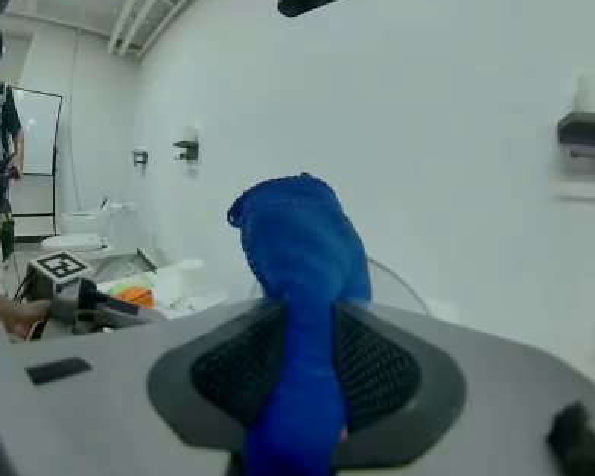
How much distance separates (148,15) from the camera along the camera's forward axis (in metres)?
1.552

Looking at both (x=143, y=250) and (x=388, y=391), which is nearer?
(x=388, y=391)

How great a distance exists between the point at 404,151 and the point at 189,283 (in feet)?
2.655

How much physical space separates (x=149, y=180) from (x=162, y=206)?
42.8 cm

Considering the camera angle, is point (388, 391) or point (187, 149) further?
point (187, 149)

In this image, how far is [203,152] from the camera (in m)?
1.226

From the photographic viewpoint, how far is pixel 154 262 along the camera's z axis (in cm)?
199.7

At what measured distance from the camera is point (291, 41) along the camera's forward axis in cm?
73.2

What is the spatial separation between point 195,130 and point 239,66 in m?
0.496

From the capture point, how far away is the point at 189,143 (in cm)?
122.3

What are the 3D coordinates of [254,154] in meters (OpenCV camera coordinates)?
(-0.190, -0.360, 0.945)

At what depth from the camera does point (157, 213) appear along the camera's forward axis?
5.963 feet

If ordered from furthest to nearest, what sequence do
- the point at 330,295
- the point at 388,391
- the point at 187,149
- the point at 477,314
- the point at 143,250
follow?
the point at 143,250 → the point at 187,149 → the point at 477,314 → the point at 330,295 → the point at 388,391

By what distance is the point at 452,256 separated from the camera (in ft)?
1.738

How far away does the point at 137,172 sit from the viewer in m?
2.203

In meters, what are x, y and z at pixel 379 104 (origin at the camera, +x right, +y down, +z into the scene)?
(0.246, -0.390, 0.577)

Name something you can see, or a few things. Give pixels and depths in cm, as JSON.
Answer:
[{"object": "cloth", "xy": [303, 285], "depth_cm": 11.0}]

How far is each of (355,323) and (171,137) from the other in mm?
1924
